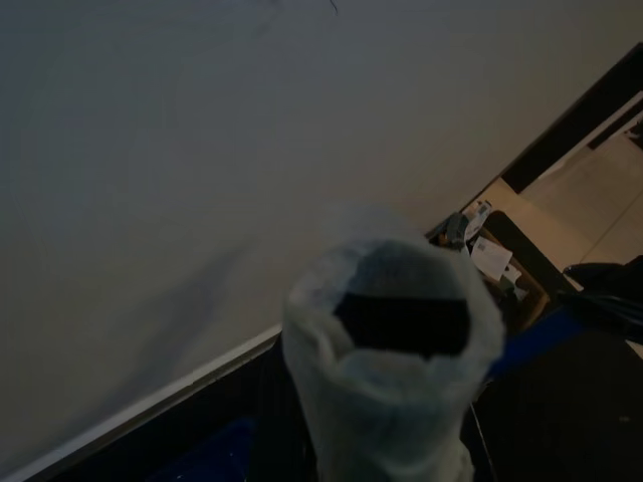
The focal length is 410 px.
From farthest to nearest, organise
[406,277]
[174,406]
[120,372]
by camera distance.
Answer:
1. [174,406]
2. [120,372]
3. [406,277]

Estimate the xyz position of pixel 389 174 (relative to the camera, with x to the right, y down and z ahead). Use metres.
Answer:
(0.076, -0.079, 0.493)

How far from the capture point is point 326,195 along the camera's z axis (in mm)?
425

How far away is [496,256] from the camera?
0.999m

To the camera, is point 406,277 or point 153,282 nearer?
point 406,277

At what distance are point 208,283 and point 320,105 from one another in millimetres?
211

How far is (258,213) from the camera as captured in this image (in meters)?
0.367

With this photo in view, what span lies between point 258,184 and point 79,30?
179mm

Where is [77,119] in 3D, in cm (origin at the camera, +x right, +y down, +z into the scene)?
(-11.8, -5.7, 19.3)

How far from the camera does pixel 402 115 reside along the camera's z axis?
40.0cm

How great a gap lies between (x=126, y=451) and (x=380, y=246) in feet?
2.156

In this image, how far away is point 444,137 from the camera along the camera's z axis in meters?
0.519

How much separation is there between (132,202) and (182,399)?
1.586ft

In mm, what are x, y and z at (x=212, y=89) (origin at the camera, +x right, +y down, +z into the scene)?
(-64, -85, 230)

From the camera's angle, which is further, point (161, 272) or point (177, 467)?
point (177, 467)

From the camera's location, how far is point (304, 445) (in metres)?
0.064

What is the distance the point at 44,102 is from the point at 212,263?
0.222m

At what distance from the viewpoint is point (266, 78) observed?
9.81 inches

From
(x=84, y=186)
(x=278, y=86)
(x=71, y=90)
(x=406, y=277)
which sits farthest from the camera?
(x=278, y=86)

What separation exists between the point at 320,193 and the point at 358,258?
1.144ft

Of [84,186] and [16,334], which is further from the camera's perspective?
[16,334]

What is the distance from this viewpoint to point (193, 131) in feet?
0.803

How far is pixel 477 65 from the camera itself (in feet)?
1.381
